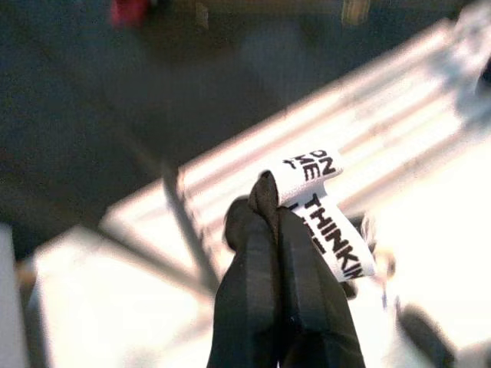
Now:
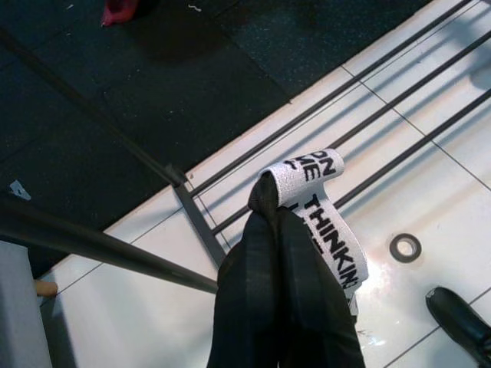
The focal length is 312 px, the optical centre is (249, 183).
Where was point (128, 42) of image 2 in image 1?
[133, 38]
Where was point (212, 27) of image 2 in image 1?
[218, 33]
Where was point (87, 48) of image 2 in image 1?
[90, 39]
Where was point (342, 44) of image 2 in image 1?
[341, 62]
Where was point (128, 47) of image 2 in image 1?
[132, 42]
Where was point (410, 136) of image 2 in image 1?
[397, 156]
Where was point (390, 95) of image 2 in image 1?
[382, 115]
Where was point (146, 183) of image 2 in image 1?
[138, 178]
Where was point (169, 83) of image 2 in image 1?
[171, 82]
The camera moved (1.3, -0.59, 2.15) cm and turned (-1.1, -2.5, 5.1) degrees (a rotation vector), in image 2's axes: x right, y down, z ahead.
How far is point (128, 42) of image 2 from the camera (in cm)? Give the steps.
In image 1: (133, 38)
Lens distortion: small
Corrected for the turn = (133, 38) rotated by (1.1, 2.5, -5.1) degrees = (135, 43)
Disparity in x = 135 - 128 = 7 px, too small to triangulate
Depth ≈ 108.0 cm
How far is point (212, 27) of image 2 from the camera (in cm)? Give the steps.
In image 1: (218, 33)
Lens distortion: small
Corrected for the turn = (218, 33) rotated by (1.1, 2.5, -5.1) degrees = (218, 29)
Disparity in x = 218 - 212 = 6 px, too small to triangulate
Depth ≈ 101.8 cm
